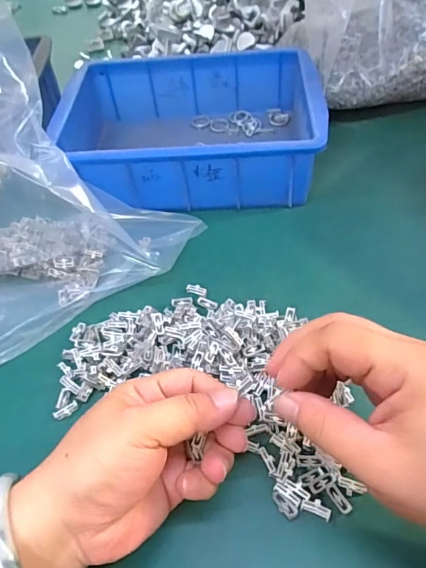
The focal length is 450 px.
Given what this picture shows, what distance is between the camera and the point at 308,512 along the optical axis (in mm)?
252

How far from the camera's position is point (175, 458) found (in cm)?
24.7

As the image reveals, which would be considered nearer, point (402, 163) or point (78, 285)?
point (78, 285)

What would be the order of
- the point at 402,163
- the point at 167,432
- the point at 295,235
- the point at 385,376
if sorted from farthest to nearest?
the point at 402,163 → the point at 295,235 → the point at 167,432 → the point at 385,376

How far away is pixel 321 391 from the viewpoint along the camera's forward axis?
247mm

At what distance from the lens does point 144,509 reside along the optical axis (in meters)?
0.22

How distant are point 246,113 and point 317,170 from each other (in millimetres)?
117

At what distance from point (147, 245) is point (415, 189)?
0.25 meters

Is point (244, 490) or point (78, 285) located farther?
point (78, 285)

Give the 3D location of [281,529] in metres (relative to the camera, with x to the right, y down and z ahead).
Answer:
(0.038, 0.137, 0.249)

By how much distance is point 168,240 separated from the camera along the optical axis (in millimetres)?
386

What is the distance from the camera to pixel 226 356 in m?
0.30

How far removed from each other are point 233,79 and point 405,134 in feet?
0.63

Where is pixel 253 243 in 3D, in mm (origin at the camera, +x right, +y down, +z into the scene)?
(36, -36, 389)

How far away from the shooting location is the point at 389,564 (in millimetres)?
236

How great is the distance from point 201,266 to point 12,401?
0.17m

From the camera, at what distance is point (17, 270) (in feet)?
1.25

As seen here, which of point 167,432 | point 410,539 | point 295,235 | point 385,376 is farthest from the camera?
point 295,235

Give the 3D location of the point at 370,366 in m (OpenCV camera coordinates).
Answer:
(0.067, 0.035, 0.191)

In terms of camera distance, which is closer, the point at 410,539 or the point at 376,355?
the point at 376,355

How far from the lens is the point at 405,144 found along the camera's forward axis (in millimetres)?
456

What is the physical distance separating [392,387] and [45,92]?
0.51 metres

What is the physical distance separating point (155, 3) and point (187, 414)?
0.64 metres
